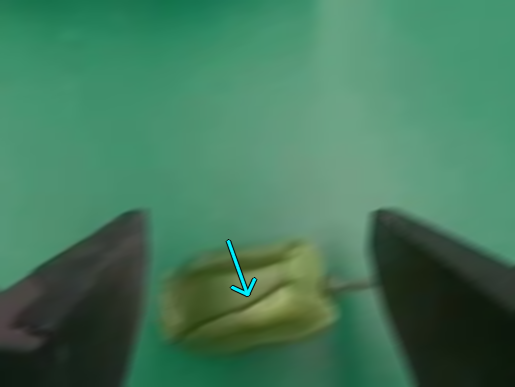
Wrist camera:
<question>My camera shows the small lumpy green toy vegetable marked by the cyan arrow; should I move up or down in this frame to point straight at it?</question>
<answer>down</answer>
